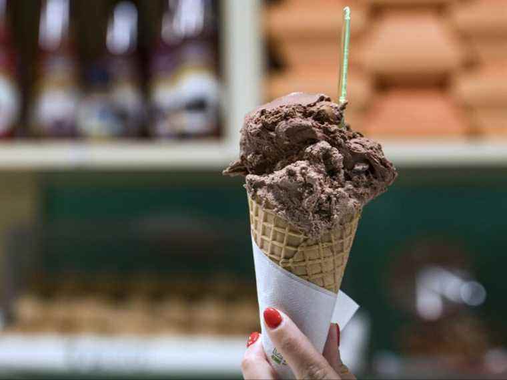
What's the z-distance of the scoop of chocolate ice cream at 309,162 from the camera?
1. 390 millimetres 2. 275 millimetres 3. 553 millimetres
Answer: 3.
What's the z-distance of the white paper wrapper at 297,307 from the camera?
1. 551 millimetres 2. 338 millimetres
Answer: 1.
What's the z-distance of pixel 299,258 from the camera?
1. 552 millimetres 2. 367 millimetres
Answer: 1.
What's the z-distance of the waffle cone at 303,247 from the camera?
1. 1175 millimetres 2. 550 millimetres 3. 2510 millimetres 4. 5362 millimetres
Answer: 2.
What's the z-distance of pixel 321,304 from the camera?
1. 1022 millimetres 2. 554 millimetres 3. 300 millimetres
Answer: 2.
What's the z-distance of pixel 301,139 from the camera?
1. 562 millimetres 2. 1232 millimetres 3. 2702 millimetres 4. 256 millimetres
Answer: 1.
